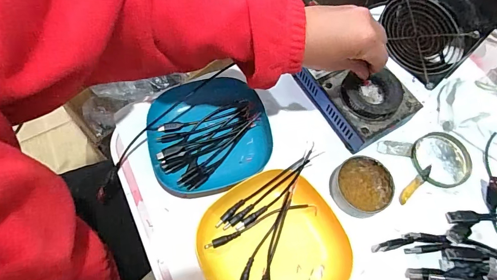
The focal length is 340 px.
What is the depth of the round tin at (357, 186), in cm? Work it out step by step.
Endpoints: (329, 186), (394, 186)
Real span ≈ 7.5 cm
Apparent span = 394 - 329 = 65 px
Distance from the camera = focal length * real span / apparent span = 340 * 7.5 / 65 = 39.2 cm
